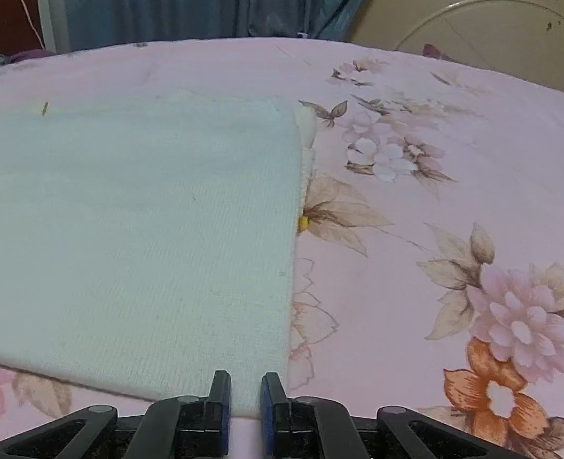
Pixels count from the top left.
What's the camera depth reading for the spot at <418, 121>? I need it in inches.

I'd say 15 in.

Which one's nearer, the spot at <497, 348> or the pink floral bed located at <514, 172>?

It looks like the spot at <497, 348> is nearer.

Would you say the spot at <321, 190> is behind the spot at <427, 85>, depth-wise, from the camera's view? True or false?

false

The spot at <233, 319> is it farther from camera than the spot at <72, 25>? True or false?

false

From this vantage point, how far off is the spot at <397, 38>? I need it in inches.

Depth: 58 in.

